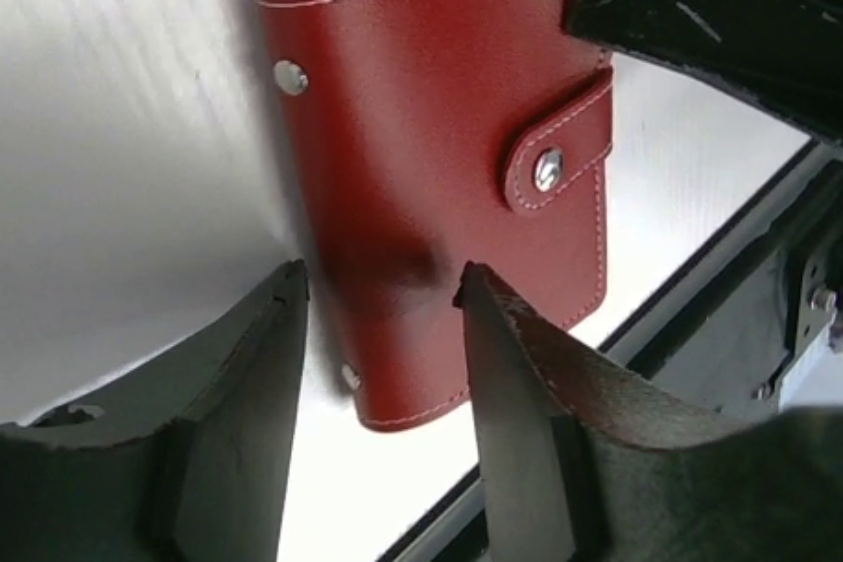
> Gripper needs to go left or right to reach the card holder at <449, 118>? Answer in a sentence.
To line up with the card holder at <449, 118>, the gripper must shift right.
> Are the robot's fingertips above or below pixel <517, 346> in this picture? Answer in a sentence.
In the picture, the robot's fingertips are above pixel <517, 346>.
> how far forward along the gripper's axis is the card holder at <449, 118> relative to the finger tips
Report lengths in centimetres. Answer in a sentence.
The axial distance from the jaws to the card holder at <449, 118> is 1.4 centimeters.
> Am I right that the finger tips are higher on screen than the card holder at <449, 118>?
No.
